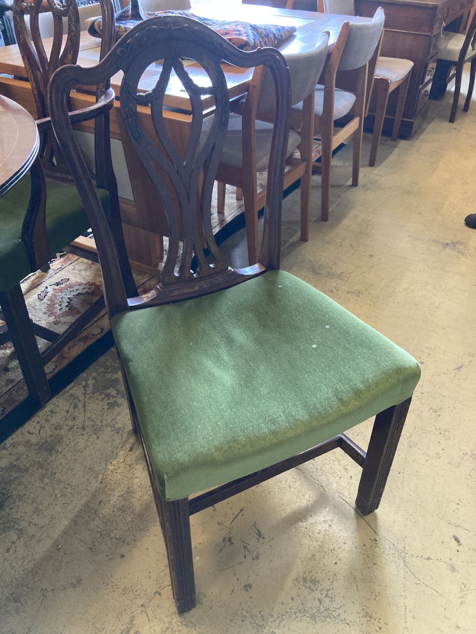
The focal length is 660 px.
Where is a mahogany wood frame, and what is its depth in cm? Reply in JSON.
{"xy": [196, 233], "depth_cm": 116.1}
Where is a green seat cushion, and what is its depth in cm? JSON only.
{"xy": [251, 377], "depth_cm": 102.9}
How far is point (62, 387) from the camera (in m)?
1.525
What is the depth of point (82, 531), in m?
1.241
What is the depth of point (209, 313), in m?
1.143
